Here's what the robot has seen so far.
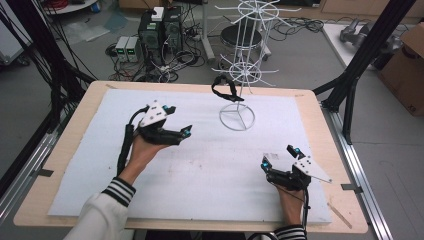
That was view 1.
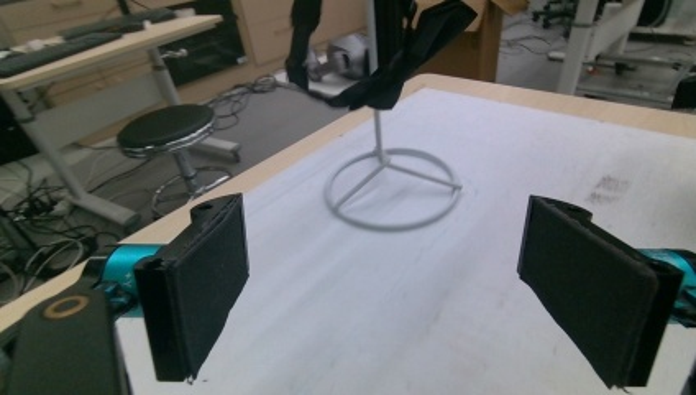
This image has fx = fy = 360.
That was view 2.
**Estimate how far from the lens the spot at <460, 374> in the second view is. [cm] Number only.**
21.2

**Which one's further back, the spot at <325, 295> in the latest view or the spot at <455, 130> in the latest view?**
spot at <455, 130> in the latest view

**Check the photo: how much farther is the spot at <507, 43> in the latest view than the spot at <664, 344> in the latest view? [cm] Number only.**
267.7

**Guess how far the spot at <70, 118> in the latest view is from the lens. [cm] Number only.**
143.2

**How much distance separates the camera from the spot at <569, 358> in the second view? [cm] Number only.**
21.3

